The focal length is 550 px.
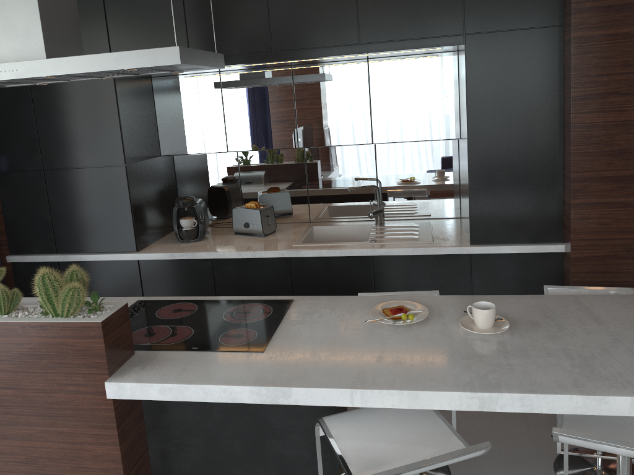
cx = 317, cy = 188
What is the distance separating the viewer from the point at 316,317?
2.25 meters

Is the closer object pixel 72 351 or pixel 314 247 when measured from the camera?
pixel 72 351

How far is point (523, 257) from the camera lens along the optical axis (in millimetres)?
3056

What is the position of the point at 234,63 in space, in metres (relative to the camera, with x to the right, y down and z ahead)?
(-0.48, -0.72, 3.15)

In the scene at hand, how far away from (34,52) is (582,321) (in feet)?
7.51

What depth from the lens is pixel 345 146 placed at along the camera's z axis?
380 cm

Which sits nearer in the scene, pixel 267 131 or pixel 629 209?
pixel 629 209

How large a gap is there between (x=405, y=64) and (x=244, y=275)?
5.45ft

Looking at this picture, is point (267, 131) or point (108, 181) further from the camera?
point (267, 131)

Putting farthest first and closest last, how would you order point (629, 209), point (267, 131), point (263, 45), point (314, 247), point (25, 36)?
1. point (267, 131)
2. point (314, 247)
3. point (263, 45)
4. point (629, 209)
5. point (25, 36)

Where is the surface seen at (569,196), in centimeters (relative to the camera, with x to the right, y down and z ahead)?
(131, 4, 284)

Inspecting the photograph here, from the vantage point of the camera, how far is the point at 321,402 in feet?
5.63

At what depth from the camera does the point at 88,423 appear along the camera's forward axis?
6.31 ft

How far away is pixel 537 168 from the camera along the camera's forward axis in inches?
116

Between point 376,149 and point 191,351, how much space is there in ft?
7.01

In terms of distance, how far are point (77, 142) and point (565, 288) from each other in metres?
2.88

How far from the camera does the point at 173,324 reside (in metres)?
2.29

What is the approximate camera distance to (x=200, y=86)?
3.71 metres

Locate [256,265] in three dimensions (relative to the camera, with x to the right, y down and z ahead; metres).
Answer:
(-0.37, 0.47, 3.35)

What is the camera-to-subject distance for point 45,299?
6.22 ft

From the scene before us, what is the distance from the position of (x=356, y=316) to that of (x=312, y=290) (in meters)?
1.11

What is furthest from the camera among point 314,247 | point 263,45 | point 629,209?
point 314,247

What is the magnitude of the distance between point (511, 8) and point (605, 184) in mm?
1020
